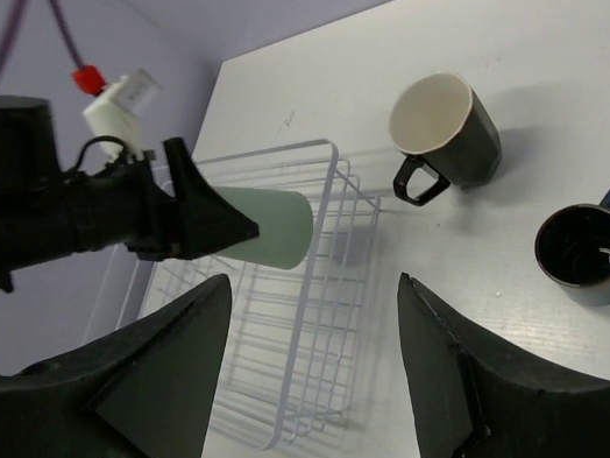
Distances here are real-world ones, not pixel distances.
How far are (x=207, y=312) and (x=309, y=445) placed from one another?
43.4 cm

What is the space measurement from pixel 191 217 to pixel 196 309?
0.905 ft

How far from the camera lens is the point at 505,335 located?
404 mm

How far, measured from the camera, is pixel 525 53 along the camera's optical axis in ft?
1.60

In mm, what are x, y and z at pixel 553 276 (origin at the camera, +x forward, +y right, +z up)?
(322, 181, -35)

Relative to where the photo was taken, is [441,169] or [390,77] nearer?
[441,169]

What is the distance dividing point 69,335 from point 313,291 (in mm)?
448

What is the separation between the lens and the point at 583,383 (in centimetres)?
6.2

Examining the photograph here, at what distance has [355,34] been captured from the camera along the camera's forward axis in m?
0.69

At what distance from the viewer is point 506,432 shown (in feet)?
0.18

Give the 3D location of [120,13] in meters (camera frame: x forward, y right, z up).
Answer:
(0.827, -0.329, 0.384)

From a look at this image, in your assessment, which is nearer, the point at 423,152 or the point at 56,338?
the point at 423,152

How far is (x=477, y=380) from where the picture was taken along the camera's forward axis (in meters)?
0.07

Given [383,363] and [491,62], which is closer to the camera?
[383,363]

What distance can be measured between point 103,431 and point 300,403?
48.4 cm

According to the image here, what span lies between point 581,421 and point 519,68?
52.7cm

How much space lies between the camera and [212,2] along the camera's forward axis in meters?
0.77

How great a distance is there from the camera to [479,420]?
0.217ft

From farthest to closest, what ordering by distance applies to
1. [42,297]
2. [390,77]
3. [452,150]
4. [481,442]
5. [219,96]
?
[219,96] → [42,297] → [390,77] → [452,150] → [481,442]

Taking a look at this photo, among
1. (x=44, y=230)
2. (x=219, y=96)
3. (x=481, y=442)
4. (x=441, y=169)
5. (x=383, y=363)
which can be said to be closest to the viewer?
(x=481, y=442)

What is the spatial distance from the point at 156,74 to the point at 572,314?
0.80 meters

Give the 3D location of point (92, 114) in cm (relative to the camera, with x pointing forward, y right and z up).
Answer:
(37.1, -16.9, 9.1)

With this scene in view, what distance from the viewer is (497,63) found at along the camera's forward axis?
50.7cm
